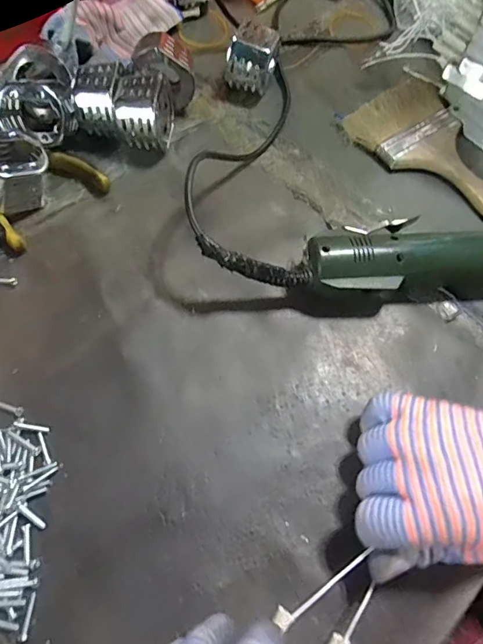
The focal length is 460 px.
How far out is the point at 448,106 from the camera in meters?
0.437

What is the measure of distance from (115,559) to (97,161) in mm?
313

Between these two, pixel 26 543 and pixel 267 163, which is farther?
pixel 267 163

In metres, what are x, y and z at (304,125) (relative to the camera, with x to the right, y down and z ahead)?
(0.059, -0.183, 0.428)

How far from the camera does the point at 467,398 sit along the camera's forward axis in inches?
12.98

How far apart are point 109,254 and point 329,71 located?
29.6cm

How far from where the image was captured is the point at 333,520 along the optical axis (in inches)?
11.38

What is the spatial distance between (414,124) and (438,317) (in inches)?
7.51

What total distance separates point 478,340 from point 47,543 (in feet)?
1.064

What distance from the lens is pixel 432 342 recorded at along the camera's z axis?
344 millimetres

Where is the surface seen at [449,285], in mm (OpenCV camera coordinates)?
(161, -28, 357)

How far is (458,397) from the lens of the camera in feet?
1.081

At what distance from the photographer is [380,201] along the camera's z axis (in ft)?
1.305

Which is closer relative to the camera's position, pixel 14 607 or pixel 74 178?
pixel 14 607

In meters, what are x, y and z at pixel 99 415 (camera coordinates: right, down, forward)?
(-0.095, 0.063, 0.308)

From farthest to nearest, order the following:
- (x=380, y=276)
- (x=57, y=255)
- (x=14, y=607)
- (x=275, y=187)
(x=275, y=187) → (x=57, y=255) → (x=380, y=276) → (x=14, y=607)

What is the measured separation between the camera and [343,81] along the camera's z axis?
459 millimetres

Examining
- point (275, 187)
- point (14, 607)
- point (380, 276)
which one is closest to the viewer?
point (14, 607)

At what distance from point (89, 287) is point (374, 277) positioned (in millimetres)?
211

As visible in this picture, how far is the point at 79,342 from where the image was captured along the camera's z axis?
13.00 inches

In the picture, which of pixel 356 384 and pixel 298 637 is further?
pixel 356 384

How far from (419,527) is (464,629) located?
0.216 meters

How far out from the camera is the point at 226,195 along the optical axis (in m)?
0.394
